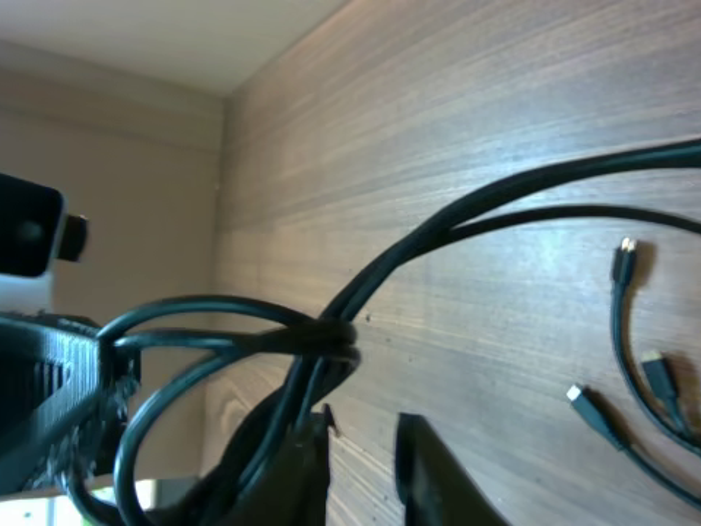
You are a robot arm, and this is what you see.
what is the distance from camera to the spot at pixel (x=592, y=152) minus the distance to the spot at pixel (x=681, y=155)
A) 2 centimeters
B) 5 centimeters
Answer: B
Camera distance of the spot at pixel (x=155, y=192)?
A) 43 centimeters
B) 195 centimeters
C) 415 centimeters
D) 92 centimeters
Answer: D
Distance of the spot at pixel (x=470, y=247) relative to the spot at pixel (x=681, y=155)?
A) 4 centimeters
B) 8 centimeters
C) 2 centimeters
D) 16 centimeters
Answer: D
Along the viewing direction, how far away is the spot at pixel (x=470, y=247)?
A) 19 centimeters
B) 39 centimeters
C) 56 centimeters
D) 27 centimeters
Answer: B
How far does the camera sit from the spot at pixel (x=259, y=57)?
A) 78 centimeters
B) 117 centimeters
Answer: A
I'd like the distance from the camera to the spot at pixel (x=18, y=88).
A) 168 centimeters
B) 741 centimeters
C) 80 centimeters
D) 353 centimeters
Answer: C
